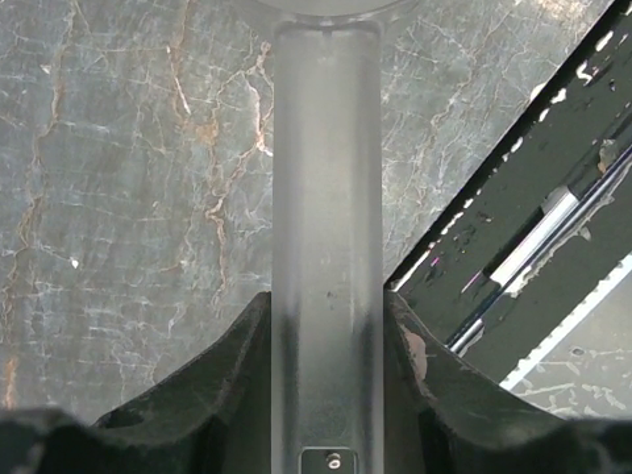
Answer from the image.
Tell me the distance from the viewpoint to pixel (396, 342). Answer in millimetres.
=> approx. 105 millimetres
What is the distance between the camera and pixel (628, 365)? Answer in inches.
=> approx. 15.8 inches
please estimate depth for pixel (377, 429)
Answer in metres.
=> approx. 0.119 metres
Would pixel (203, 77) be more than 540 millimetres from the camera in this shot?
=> nope
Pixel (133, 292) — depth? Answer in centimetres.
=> approx. 33.0 centimetres
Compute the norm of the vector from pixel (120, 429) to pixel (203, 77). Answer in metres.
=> approx. 0.232 metres
